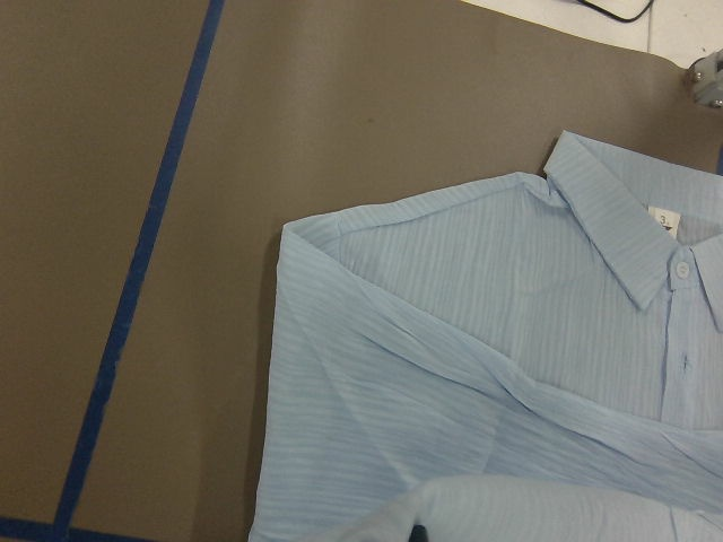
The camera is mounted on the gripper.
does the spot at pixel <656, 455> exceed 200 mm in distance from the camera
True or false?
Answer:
True
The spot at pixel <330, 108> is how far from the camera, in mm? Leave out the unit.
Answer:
360
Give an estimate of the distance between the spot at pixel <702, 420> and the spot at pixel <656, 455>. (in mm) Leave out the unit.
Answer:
45
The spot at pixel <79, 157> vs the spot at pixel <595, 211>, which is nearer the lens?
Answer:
spot at pixel <79, 157>
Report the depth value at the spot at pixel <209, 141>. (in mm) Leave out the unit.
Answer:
340
